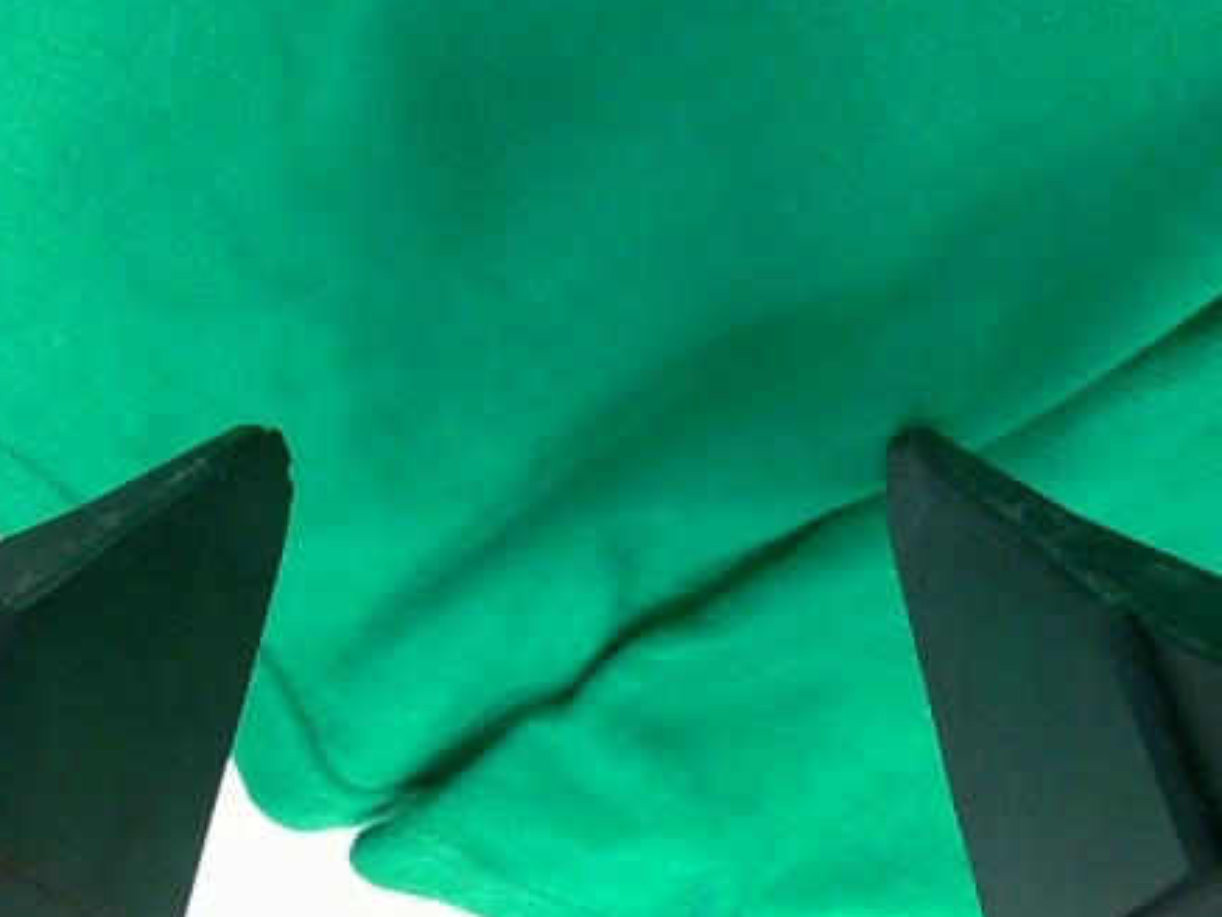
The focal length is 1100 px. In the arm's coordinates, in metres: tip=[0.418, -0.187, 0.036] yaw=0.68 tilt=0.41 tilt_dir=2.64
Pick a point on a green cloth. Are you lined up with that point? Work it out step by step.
Green cloth: at (591, 79)
Where the gripper would land: (608, 360)
Offset right in the picture ≈ -0.001 m
Offset up in the picture ≈ 0.043 m
Picture right, in the arm's axes = (cos(yaw), sin(yaw)) = (cos(0.68), sin(0.68)) = (0.778, 0.629)
Picture up, in the arm's axes = (-sin(yaw), cos(yaw)) = (-0.629, 0.778)
Move = offset right × picture right + offset up × picture up = -0.001 × (0.778, 0.629) + 0.043 × (-0.629, 0.778) = (-0.028, 0.033) m
Goal = tip + move = (0.418, -0.187) + (-0.028, 0.033) = (0.390, -0.154) m
Distance to move = √((-0.028)² + 0.033²) = 0.043 m
Lined up (within 0.02 m)? 0.043 ≥ 0.02, so no
